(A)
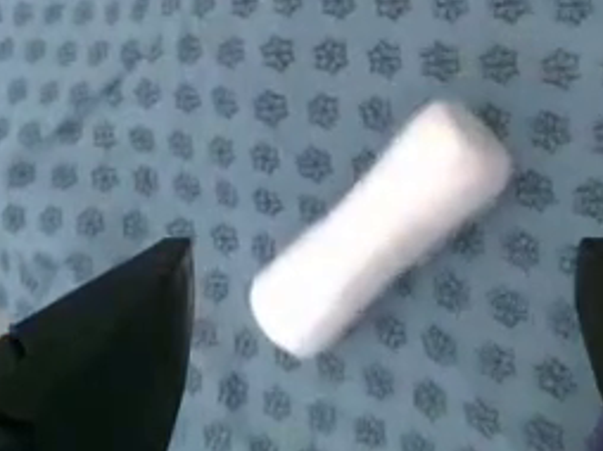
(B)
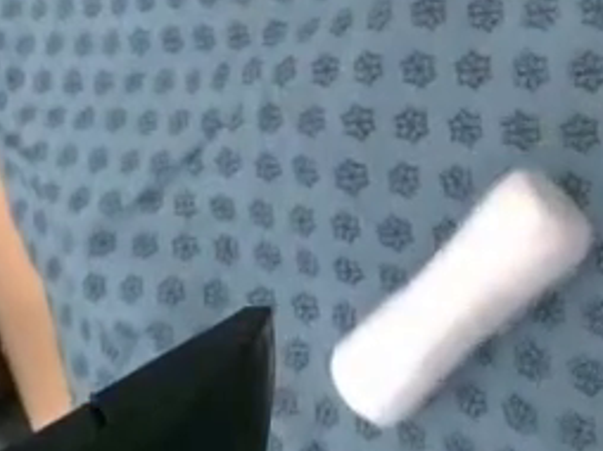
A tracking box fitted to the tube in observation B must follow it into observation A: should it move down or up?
Up
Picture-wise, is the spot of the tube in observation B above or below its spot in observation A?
Below
